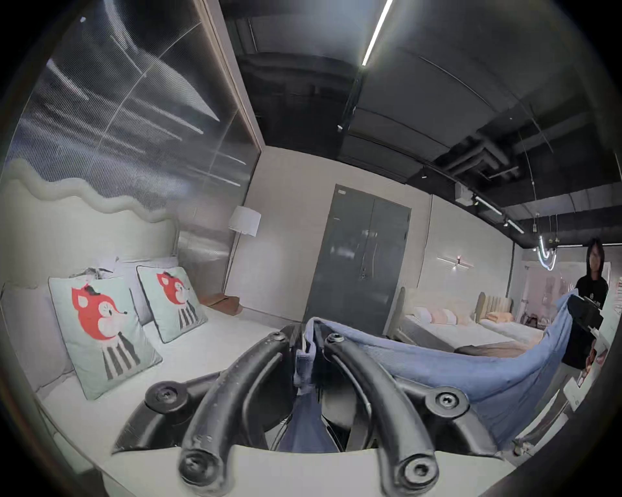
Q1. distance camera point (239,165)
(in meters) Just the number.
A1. 2.264

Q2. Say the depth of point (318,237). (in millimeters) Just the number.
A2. 2876

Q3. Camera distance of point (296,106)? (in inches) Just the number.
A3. 110.6

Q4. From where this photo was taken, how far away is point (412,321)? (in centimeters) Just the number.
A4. 238.5

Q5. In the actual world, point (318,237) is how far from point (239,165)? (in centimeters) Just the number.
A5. 160.7

